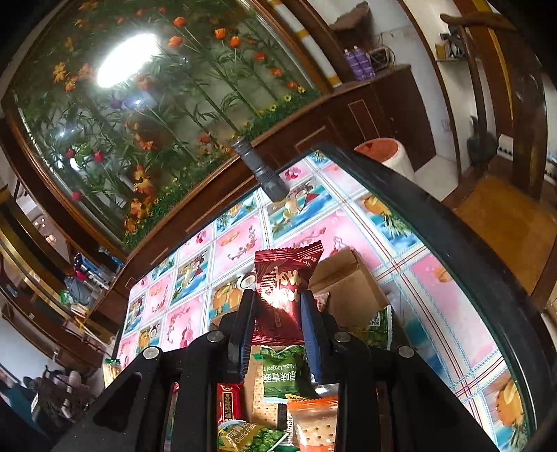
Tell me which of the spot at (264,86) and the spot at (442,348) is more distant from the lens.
The spot at (264,86)

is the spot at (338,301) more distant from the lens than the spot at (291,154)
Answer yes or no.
No

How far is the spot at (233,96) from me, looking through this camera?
1042 mm

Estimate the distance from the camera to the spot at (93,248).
1234 mm

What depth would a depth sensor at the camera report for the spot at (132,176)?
1107 mm

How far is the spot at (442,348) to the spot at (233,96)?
1373 mm

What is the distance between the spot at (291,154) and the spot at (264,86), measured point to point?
472 mm

